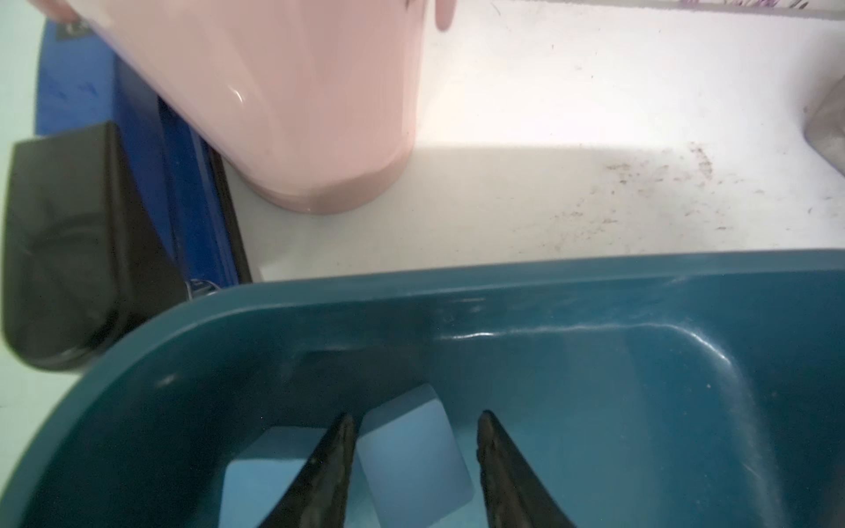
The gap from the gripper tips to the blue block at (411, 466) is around 0.01 metres.
